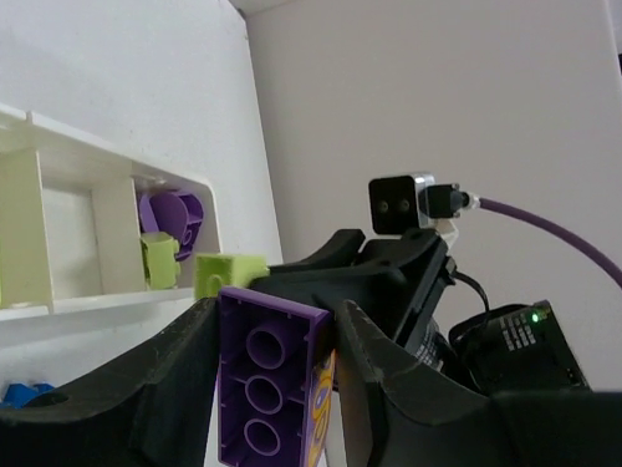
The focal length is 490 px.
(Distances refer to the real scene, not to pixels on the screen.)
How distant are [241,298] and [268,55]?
2.614ft

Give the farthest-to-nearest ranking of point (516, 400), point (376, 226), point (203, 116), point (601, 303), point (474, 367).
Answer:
point (601, 303), point (203, 116), point (376, 226), point (474, 367), point (516, 400)

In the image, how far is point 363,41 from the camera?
0.820m

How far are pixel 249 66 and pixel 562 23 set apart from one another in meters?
0.483

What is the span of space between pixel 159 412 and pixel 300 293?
16.8 cm

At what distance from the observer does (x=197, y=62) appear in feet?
1.960

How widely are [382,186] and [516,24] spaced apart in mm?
569

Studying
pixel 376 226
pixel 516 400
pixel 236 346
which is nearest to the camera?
pixel 516 400

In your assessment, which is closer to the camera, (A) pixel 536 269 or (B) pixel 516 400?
(B) pixel 516 400

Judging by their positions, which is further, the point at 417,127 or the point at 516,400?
the point at 417,127

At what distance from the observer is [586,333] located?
71.3 cm

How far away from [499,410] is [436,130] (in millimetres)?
791

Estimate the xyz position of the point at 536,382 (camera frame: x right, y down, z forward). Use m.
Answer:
(0.134, 0.089, 0.285)

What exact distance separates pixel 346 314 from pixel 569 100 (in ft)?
2.428

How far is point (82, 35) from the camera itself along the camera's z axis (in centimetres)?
38.5

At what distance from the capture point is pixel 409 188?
0.326m

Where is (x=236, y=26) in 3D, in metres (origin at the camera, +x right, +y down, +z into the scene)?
(-0.117, -0.325, 0.778)

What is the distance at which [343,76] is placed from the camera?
826 mm

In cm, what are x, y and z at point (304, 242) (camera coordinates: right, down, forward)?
(-1.2, 1.5, 83.1)

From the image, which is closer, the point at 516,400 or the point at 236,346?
the point at 516,400

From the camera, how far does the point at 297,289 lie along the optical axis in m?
0.230

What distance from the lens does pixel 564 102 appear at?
0.735 metres

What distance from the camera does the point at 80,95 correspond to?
369mm
